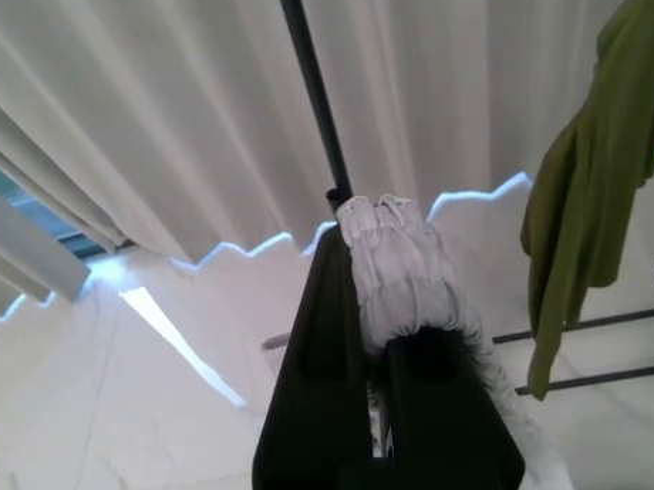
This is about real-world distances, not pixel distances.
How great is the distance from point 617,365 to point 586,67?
0.741 m

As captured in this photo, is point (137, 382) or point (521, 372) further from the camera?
point (137, 382)

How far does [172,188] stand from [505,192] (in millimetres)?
1062

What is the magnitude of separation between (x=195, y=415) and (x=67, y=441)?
0.428m

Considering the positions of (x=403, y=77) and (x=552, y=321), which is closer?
(x=552, y=321)

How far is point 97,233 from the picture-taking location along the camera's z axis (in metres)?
1.644

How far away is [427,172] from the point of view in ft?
4.704

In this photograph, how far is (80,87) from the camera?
1.115m

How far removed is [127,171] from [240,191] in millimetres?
337

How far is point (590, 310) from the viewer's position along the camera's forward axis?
1.199 meters

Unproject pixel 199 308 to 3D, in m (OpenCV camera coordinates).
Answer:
(-0.427, 0.215, 1.542)

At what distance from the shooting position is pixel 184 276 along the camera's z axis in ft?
5.384

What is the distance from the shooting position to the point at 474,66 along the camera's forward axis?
116.3 cm

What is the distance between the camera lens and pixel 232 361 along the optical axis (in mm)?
1395

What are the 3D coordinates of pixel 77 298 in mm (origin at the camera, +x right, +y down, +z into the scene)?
(-940, 204, 1710)

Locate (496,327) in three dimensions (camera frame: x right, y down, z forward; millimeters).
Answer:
(457, 222, 1245)

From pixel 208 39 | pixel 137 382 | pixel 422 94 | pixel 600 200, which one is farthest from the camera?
pixel 137 382

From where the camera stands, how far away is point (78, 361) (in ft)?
5.053

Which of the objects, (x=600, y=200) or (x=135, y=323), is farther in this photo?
(x=135, y=323)

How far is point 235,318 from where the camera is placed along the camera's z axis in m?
1.483

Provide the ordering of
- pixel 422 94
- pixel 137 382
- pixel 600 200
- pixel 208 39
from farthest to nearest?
1. pixel 137 382
2. pixel 422 94
3. pixel 208 39
4. pixel 600 200

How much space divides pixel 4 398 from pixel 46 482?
391 mm

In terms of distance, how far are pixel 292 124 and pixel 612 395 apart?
1043 millimetres
